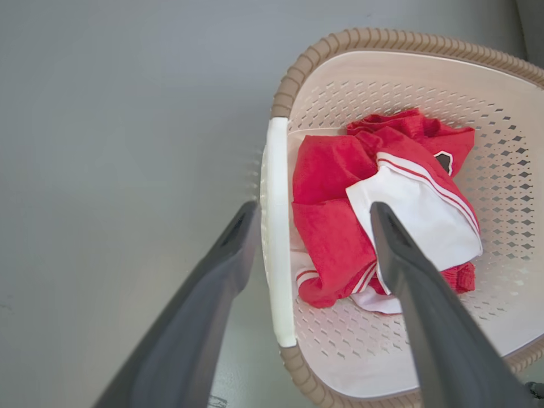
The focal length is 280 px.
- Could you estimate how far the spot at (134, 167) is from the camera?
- It's about 252 millimeters away.
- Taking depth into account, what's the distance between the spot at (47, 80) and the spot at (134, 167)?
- About 95 millimeters apart.
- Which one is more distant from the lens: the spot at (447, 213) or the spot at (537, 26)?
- The spot at (537, 26), by depth.
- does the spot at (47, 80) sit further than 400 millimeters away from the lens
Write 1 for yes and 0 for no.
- 0
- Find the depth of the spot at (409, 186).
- 224 millimeters from the camera.
